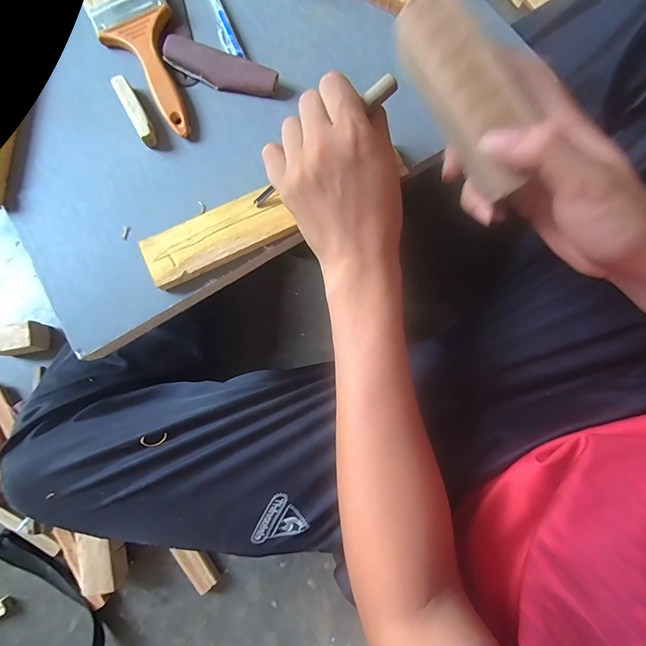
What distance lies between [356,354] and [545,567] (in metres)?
0.164

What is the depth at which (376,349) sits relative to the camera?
24.6 cm

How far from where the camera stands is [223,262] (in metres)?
0.277

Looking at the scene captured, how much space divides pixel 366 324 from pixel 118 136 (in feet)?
0.901

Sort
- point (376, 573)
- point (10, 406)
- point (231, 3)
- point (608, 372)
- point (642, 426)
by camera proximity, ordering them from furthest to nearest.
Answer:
point (10, 406)
point (231, 3)
point (608, 372)
point (642, 426)
point (376, 573)

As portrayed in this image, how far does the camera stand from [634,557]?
0.205 meters

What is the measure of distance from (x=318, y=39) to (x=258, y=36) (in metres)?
0.056

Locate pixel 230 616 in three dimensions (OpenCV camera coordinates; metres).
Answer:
(-0.116, 0.369, 0.450)

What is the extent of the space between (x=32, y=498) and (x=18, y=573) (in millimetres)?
249

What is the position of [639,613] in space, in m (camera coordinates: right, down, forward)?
(0.158, 0.145, 0.179)

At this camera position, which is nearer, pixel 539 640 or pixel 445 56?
pixel 539 640

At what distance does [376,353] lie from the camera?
0.808 ft

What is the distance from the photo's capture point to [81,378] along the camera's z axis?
0.372m

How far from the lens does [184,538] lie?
34.8 centimetres

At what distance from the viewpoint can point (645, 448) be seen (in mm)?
255

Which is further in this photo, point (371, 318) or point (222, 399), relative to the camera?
point (222, 399)

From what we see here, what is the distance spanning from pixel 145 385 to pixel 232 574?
27.3cm

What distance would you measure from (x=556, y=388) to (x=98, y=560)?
53.0 centimetres

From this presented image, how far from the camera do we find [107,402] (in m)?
0.362

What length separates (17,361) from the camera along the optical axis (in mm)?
524

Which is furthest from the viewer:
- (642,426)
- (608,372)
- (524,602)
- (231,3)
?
(231,3)

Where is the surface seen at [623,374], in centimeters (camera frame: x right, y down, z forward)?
(25.8, 4.4, 30.8)

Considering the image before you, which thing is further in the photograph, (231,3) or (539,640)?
(231,3)
